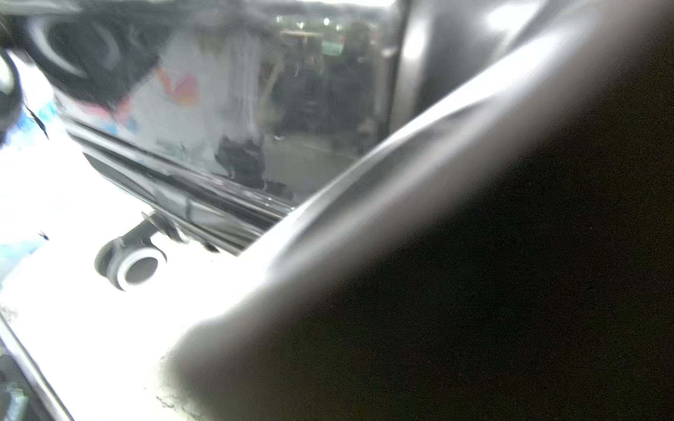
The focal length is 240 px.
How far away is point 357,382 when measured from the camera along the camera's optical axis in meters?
0.088

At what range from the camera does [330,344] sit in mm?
99

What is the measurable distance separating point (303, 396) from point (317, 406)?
0.061 m

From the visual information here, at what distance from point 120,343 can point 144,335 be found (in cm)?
3.4

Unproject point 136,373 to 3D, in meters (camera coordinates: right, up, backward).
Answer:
(-0.259, -0.197, -0.303)

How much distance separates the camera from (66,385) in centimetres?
31.1

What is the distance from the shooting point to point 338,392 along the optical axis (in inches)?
3.46

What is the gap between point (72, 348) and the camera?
335 mm

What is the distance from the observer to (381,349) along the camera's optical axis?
83 mm

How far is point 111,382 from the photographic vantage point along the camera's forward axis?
30.2 centimetres

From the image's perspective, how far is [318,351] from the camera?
0.110 m

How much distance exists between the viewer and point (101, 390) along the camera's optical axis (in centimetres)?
30.0

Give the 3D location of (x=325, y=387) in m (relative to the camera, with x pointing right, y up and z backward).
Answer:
(-0.003, -0.047, -0.066)

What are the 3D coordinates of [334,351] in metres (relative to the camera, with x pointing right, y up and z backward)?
(-0.001, -0.044, -0.079)
